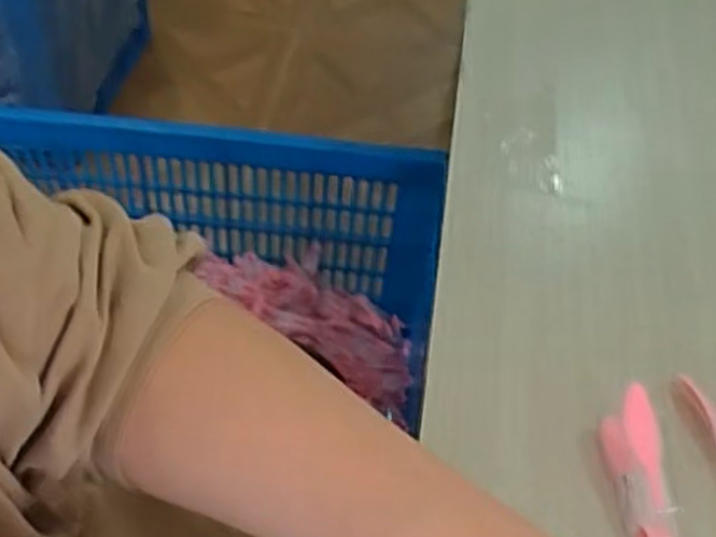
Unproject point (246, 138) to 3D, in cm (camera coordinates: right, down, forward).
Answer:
(-13.2, -15.2, 100.1)

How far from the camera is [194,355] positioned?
324 millimetres

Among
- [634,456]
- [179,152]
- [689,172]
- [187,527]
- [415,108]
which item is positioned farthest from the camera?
[415,108]

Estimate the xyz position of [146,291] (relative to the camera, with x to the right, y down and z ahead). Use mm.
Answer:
(-82, 9, 327)

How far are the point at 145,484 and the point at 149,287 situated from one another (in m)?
0.08

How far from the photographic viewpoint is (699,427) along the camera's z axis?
391mm

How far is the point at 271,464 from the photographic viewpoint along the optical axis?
307 millimetres

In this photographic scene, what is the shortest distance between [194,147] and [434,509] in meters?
0.77

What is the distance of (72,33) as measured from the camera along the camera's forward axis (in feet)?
3.94

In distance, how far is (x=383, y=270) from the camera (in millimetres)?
1124

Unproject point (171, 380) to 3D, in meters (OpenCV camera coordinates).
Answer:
(-0.071, 0.043, 0.321)

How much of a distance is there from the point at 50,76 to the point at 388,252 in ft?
1.91

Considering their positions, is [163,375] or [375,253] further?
[375,253]

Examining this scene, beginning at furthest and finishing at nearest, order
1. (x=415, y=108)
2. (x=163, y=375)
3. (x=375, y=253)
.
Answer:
(x=415, y=108), (x=375, y=253), (x=163, y=375)

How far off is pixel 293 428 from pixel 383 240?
0.79 m

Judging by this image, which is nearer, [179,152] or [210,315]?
[210,315]

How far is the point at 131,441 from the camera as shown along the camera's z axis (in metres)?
0.32

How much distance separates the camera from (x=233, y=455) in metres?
0.31

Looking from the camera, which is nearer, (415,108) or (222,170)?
(222,170)

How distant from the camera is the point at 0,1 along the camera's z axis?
1.19 meters

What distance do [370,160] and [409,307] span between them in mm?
238

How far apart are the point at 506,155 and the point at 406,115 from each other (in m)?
1.07

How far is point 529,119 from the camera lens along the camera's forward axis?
570 mm
